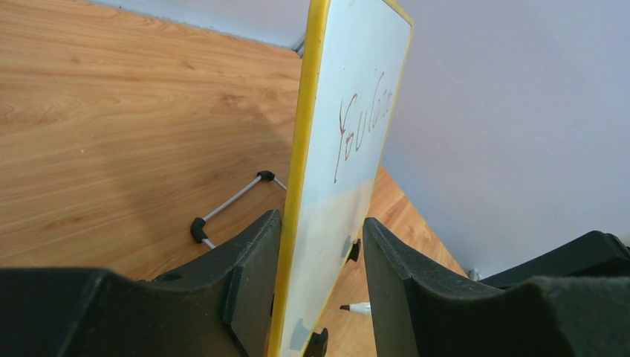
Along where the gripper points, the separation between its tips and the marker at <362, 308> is 2.1in.
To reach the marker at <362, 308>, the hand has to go right.
